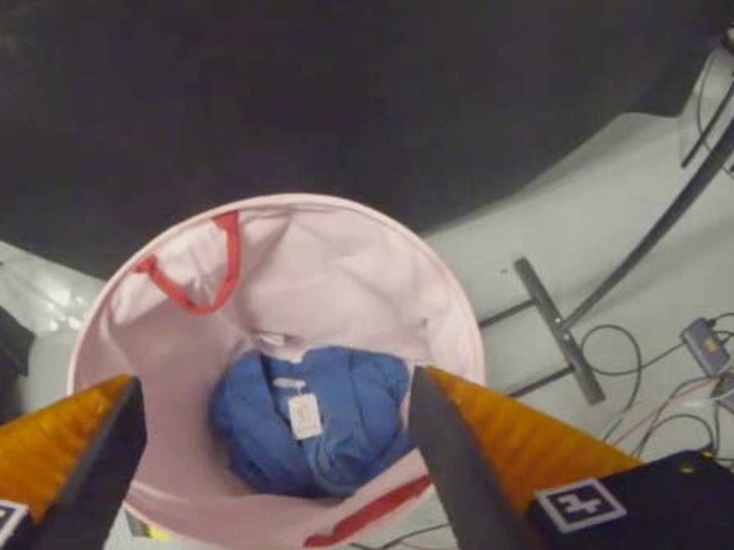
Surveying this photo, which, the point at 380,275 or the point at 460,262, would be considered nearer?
the point at 380,275

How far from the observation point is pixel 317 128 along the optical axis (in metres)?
0.605

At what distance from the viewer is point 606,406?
2.820 feet

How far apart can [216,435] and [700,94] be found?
133.5cm

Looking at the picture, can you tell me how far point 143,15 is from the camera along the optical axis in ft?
1.300

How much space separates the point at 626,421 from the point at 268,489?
0.638m

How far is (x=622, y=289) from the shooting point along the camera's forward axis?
933mm

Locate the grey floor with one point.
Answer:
[653, 262]

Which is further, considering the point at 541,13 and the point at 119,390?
the point at 541,13

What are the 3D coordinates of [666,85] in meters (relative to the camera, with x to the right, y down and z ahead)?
(0.645, -0.392, 0.879)

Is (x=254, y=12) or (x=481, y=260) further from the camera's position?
(x=481, y=260)

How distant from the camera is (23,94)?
425 millimetres

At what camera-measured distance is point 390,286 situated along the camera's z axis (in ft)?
1.788

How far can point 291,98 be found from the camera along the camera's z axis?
546 mm

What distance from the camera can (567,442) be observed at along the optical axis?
0.118 meters

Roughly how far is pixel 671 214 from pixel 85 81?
59.4cm

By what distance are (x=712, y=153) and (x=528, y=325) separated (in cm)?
64.9

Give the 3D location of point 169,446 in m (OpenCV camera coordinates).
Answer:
(-0.199, 0.222, 0.508)
